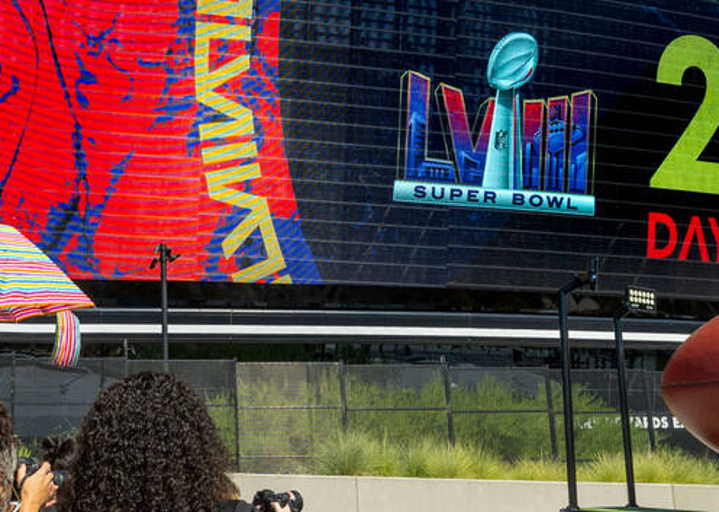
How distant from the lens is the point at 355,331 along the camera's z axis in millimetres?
36424

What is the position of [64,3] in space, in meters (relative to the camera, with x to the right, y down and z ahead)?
(-8.03, -6.87, 33.67)

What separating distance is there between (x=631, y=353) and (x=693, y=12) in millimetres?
10994

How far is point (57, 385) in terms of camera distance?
2772 centimetres

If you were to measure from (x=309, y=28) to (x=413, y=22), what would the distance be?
318cm

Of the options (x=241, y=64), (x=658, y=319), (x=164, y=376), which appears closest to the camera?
(x=164, y=376)

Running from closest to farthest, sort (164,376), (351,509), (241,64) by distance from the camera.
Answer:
(164,376) → (351,509) → (241,64)

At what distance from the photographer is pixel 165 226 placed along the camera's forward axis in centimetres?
3419

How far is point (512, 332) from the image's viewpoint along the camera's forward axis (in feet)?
126

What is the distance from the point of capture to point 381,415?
2464 cm

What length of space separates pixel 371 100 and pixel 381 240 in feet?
13.1

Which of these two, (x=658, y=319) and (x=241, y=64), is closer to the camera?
(x=241, y=64)

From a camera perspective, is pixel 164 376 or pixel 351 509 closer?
pixel 164 376

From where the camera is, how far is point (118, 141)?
111 ft

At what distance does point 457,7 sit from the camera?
36.7m

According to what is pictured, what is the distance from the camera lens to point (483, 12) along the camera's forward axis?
3706 cm

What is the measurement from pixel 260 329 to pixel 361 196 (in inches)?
188

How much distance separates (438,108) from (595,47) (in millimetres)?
5506

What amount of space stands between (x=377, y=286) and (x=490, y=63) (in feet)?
24.3

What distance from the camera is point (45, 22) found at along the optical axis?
3357 cm

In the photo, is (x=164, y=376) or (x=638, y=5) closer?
(x=164, y=376)

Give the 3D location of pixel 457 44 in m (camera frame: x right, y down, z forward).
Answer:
(2.84, -6.19, 36.79)

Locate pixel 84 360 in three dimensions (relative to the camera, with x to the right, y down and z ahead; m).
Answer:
(-6.47, 2.45, 29.34)
